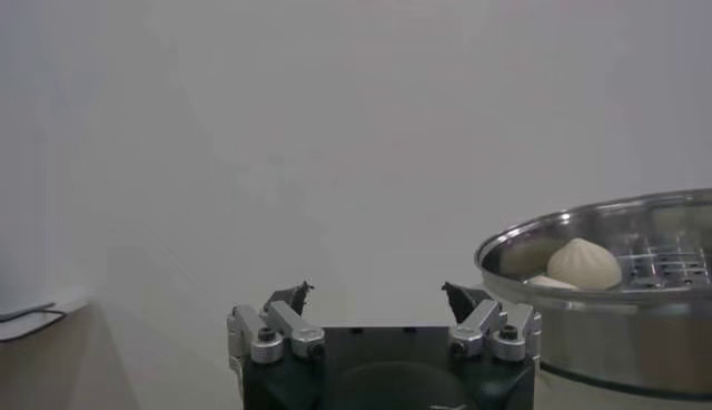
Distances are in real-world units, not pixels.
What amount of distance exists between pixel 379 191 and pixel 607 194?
41.5 centimetres

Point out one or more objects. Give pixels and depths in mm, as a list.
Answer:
- steamer (601, 323): 260 mm
- baozi (585, 264): 402 mm

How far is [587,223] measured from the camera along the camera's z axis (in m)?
0.46

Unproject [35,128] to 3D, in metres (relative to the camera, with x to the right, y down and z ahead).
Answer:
(-0.533, -0.128, 0.598)

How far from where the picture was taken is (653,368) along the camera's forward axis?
0.816 feet

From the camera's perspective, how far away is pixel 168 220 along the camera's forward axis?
0.63 m

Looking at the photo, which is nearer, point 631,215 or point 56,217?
point 631,215

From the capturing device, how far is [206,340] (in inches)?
26.15

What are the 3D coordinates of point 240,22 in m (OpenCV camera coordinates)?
(-0.192, -0.300, 0.596)

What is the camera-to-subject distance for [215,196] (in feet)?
2.07

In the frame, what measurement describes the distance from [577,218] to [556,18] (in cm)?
37.3

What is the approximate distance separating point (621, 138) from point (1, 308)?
1125 mm

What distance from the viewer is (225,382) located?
0.68 m

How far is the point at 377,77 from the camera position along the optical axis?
2.029 feet

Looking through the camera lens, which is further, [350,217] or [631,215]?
[350,217]

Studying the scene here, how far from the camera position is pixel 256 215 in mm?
639

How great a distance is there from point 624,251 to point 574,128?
28.4 centimetres
